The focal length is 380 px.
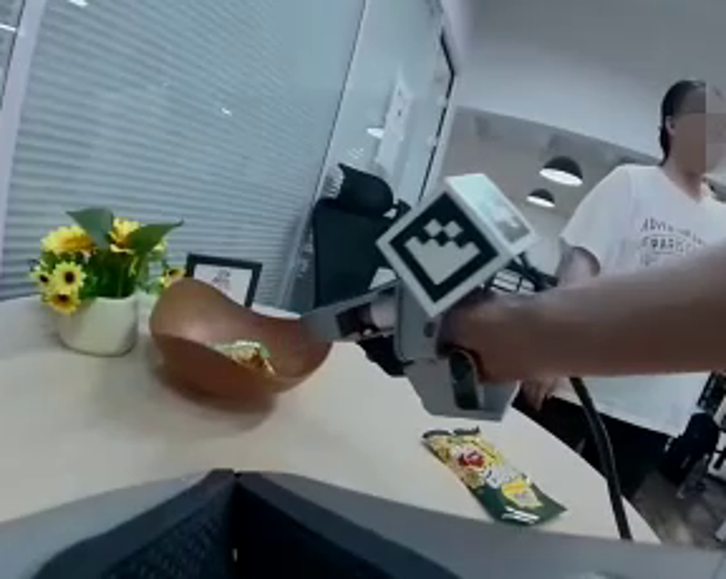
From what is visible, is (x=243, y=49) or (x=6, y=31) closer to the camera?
(x=6, y=31)

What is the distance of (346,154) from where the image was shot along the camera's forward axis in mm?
1574

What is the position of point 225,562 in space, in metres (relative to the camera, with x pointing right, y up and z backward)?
(-0.033, -0.078, -0.088)

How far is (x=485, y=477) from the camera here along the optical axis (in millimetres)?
443

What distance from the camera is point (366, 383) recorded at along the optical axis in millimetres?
620

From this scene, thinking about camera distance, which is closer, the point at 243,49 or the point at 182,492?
the point at 182,492

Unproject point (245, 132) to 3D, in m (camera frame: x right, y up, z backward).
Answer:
(-0.293, 0.427, -0.941)

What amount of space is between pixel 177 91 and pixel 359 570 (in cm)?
86.6

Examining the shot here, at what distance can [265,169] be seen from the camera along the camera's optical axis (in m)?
1.084

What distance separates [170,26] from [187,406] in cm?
72.8

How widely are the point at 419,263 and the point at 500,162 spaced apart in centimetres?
406.8

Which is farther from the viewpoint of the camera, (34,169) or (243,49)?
(243,49)

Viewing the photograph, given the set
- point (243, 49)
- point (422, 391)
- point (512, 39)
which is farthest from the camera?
point (512, 39)

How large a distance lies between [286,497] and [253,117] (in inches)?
40.85

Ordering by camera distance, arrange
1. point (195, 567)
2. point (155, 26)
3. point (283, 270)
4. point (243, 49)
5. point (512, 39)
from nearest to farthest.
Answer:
point (195, 567)
point (155, 26)
point (243, 49)
point (283, 270)
point (512, 39)

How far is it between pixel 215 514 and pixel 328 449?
0.349m

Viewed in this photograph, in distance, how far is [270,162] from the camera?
109.9cm

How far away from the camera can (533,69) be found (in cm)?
295.3

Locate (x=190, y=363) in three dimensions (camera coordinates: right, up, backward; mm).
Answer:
(-169, -77, -348)

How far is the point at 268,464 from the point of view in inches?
13.74

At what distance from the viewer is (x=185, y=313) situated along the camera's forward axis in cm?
47.6

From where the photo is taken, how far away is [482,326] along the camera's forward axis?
0.267m

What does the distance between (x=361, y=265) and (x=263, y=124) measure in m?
0.775
